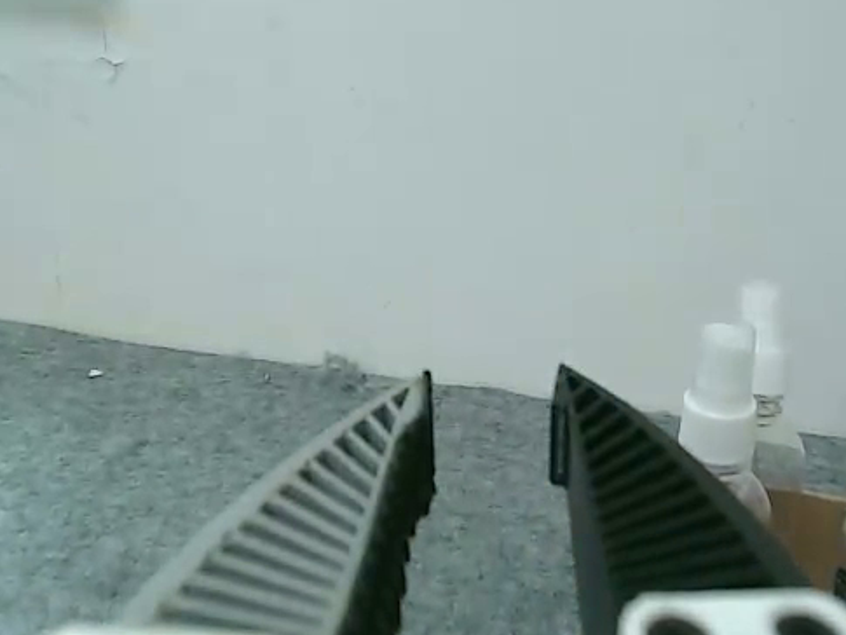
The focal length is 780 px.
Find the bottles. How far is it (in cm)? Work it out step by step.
Location: (721, 395)
Edges: (679, 427), (756, 420)
Size in the image = √((756 − 679)² + (427 − 420)²) = 77 px
True size ≈ 2.3 cm
Depth = focal length × true size / size in the image = 780 × 2.3 / 77 = 23.3 cm
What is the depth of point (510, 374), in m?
0.511
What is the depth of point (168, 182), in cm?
51.5
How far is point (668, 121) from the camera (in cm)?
44.9
